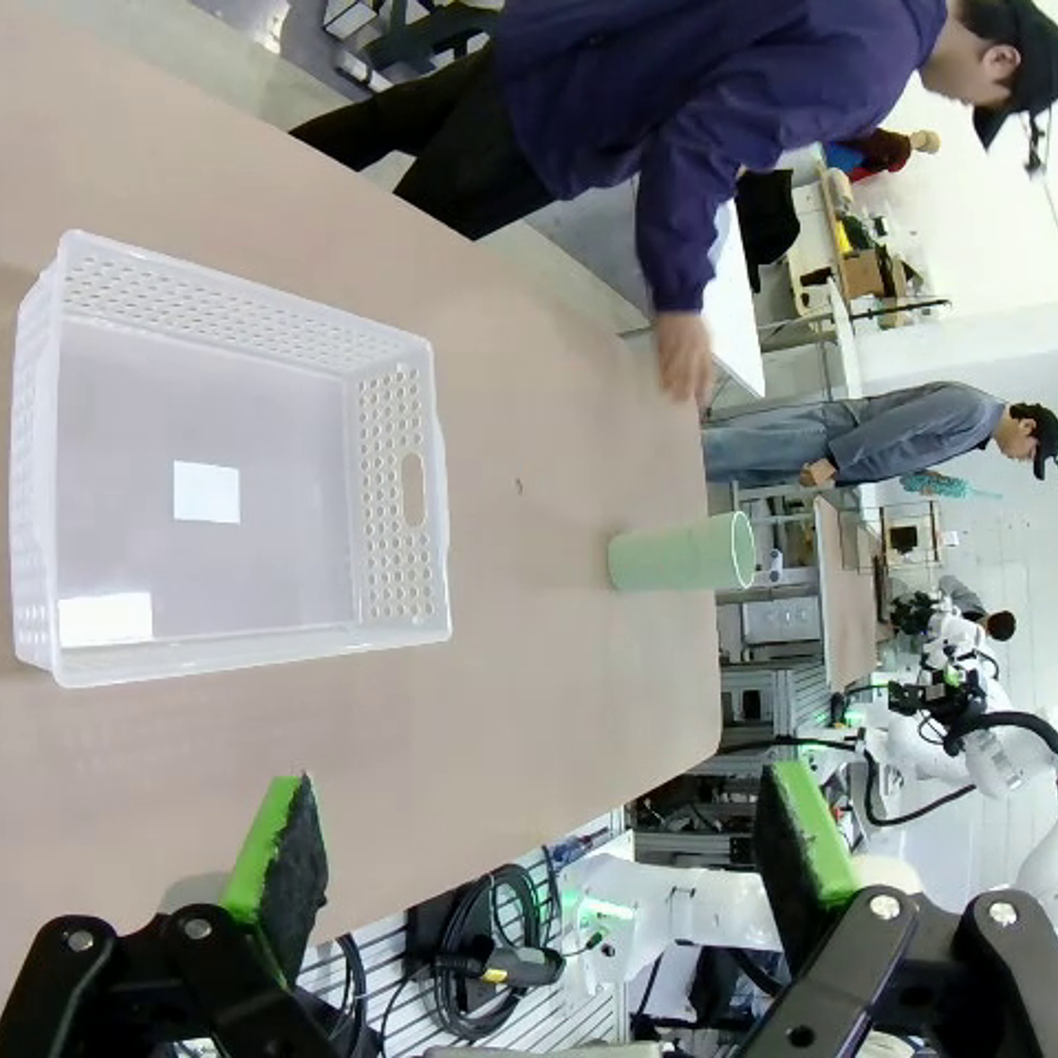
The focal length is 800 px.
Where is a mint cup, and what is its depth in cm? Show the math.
Location: (710, 552)
Endpoints: (609, 551), (754, 551)
Size in pixels = 754 - 609 = 145 px
Actual size ≈ 16.7 cm
Distance from the camera = focal length * actual size / size in pixels = 800 * 16.7 / 145 = 92.1 cm
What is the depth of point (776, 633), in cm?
307.6
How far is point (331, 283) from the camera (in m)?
0.569
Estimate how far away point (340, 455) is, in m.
0.569
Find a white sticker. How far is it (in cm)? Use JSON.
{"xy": [206, 490], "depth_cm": 46.4}
